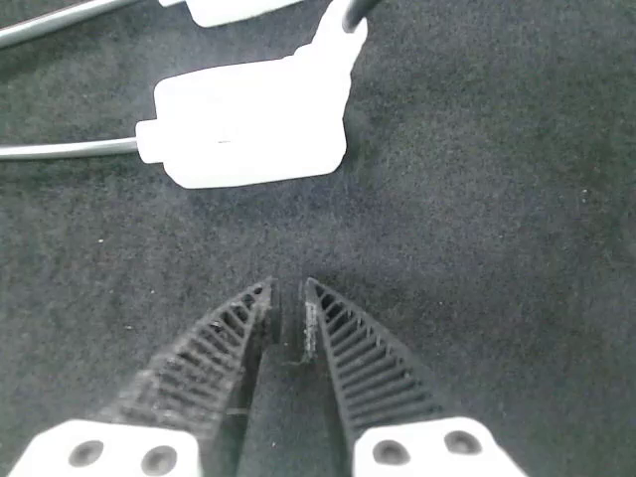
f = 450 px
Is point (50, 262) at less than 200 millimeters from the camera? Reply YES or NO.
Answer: YES
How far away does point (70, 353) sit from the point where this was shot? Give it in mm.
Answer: ~131 millimeters
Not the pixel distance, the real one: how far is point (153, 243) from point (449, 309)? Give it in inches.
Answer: ~3.6 inches
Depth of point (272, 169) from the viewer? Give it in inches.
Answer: ~4.8 inches
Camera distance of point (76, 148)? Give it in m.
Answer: ~0.131 meters
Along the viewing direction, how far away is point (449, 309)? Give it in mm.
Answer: ~136 millimeters
